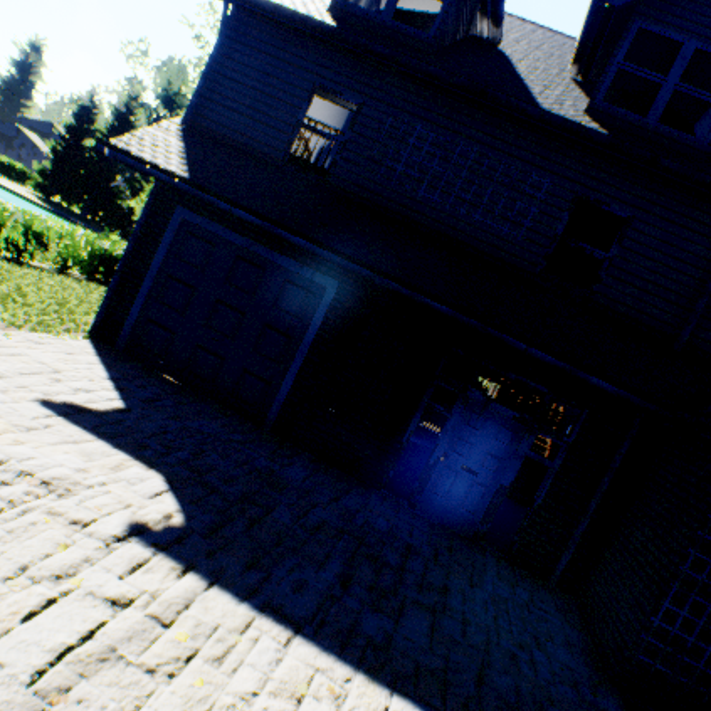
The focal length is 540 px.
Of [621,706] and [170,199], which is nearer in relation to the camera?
[621,706]

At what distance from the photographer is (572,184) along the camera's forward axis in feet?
29.0

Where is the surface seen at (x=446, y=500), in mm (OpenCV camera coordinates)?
(1592, 2528, 9284)

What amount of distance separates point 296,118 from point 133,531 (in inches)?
304

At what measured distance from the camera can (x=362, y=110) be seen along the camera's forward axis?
9.62 m

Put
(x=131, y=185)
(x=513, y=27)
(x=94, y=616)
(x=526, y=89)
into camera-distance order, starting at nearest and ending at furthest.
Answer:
(x=94, y=616), (x=526, y=89), (x=513, y=27), (x=131, y=185)

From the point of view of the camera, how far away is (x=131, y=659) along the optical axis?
3.73 meters

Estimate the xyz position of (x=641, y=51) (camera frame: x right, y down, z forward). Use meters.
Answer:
(5.43, -5.77, 10.07)

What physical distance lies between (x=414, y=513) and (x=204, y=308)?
17.7ft

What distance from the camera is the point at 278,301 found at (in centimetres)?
995

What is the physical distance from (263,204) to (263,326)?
225 cm

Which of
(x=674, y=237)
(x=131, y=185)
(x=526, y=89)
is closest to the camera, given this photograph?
(x=674, y=237)

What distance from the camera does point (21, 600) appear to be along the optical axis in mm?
3824

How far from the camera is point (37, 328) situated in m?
9.73

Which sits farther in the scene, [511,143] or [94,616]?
[511,143]

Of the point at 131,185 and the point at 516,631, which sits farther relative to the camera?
the point at 131,185

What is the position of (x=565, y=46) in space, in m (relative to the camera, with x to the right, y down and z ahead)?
(5.06, -7.42, 12.83)

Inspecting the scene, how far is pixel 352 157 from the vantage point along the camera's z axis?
31.6 feet

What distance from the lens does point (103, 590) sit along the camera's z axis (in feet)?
13.8

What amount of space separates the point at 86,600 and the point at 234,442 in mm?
4487

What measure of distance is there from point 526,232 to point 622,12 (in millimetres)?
4077

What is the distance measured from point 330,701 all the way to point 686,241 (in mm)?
8338

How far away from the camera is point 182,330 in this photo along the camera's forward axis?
408 inches
